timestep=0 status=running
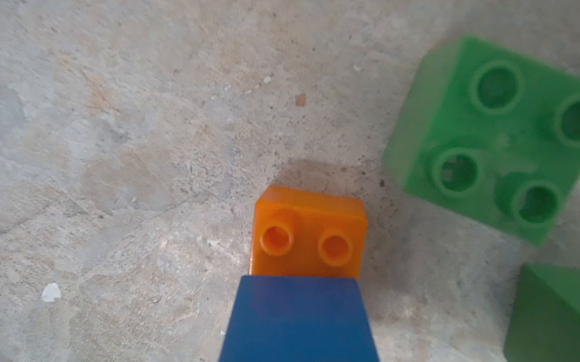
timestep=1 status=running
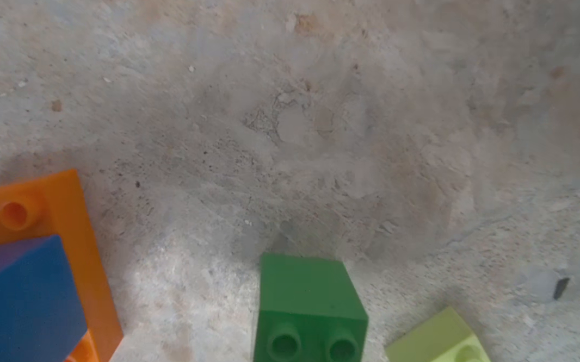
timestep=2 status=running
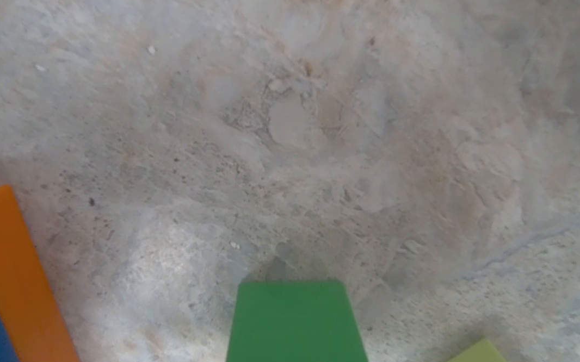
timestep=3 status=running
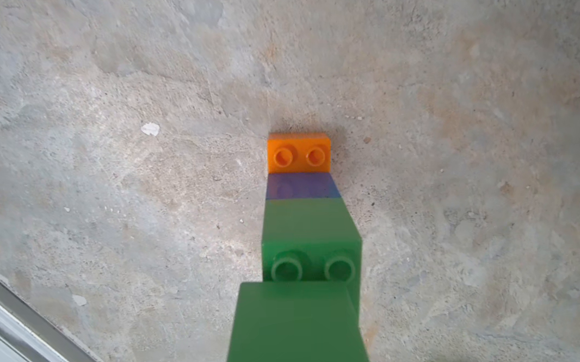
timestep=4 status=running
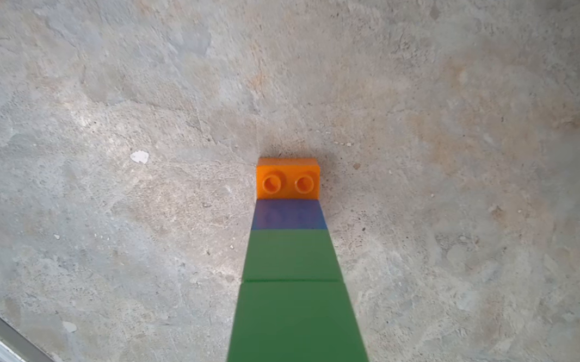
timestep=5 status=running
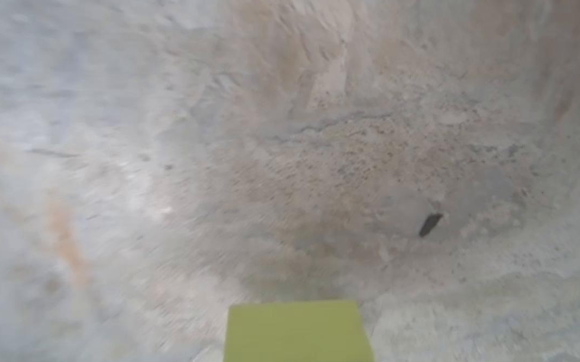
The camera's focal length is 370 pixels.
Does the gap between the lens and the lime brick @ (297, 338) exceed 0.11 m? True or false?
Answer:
false
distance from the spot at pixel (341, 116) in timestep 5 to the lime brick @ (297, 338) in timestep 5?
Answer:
~0.059 m
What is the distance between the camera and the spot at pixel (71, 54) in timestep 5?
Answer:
~0.099 m
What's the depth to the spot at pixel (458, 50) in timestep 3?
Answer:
~0.191 m
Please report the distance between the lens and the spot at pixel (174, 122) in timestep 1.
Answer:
~0.128 m
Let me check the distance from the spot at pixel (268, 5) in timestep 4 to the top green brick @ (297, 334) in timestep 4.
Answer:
~0.149 m
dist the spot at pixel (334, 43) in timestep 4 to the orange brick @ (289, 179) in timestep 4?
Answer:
~0.069 m
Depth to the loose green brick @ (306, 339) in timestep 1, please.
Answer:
~0.104 m
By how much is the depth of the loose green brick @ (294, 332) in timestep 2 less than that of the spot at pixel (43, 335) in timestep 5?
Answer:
0.037 m
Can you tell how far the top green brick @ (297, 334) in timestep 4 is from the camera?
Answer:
~0.088 m
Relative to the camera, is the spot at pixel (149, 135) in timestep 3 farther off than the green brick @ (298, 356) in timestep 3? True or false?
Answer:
true
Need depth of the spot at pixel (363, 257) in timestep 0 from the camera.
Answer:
~0.122 m
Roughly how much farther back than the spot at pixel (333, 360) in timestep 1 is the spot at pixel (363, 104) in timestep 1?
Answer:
~0.026 m
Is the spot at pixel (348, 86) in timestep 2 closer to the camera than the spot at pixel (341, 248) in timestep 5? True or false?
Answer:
true
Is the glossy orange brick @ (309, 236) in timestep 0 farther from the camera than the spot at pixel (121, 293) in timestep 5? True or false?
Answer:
false
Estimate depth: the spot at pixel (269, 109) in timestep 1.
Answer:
~0.128 m
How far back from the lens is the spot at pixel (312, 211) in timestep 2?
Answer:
~0.106 m
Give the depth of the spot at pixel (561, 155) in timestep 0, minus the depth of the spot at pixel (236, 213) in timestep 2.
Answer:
-0.033 m
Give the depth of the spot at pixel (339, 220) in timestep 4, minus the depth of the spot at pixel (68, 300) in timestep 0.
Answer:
0.068 m
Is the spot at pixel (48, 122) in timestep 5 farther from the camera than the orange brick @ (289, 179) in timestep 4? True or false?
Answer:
false
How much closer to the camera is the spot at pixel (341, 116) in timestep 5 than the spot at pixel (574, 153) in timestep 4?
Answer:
0.093 m
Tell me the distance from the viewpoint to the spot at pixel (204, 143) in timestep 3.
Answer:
~0.202 m
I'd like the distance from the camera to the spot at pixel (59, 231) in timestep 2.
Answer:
~0.105 m
